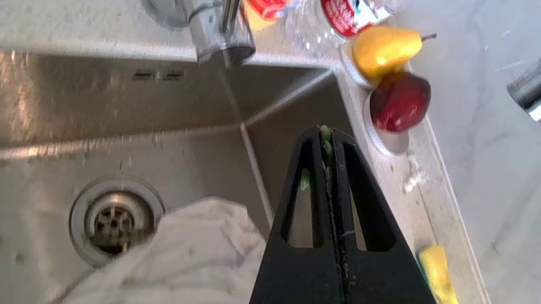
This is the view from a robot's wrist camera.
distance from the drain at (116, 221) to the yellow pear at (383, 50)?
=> Approx. 0.435 metres.
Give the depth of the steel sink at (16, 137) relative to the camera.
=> Approx. 0.416 metres.
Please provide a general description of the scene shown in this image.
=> The image shows a metal sink viewed from above, with a pale cloth lying inside it. Several objects, including fruit and a clear container with a red label, rest along the counter beside the sink. The black jaws of a gripper extend into the view from the bottom edge.
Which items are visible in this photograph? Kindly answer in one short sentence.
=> A metal sink with a drain, a pale cloth, a red fruit, a yellow pear-shaped fruit, a clear container with a red label, a yellow object and a black gripper are visible.
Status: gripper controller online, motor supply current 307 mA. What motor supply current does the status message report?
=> 307 mA
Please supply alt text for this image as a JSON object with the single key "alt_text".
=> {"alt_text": "A black gripper held above a metal sink containing a pale cloth, with fruit on the adjoining counter."}
